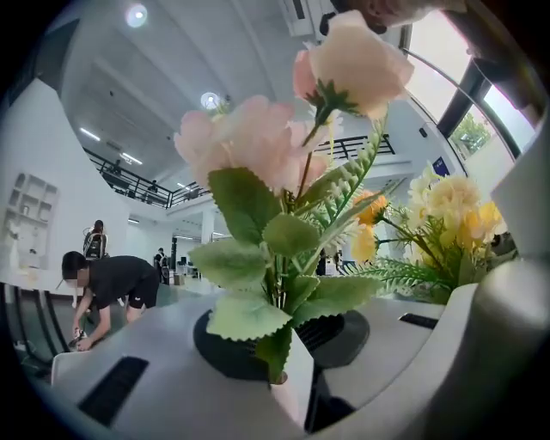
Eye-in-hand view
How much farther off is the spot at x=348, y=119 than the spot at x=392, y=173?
That's about 0.85 meters.
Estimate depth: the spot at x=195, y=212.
Depth: 3.38 meters.
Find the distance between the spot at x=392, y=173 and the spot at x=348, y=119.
It comes to 2.20 meters.
